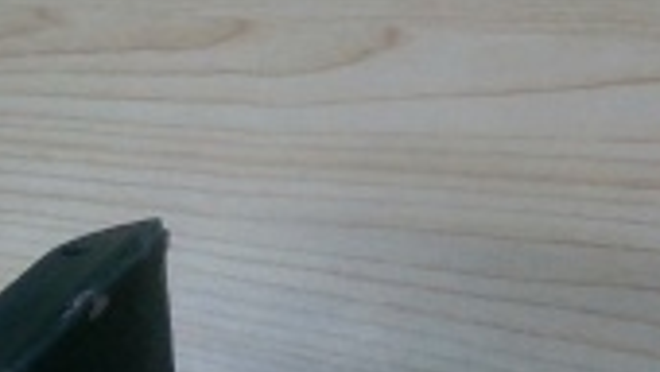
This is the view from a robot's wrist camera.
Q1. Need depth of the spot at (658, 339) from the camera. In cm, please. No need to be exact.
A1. 12 cm

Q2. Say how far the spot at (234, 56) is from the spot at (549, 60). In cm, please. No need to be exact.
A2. 6 cm

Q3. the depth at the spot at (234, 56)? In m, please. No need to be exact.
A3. 0.18 m

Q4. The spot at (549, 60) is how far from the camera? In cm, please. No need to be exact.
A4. 15 cm

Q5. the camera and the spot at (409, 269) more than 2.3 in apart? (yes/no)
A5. yes

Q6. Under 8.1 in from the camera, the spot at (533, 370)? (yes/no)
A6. yes

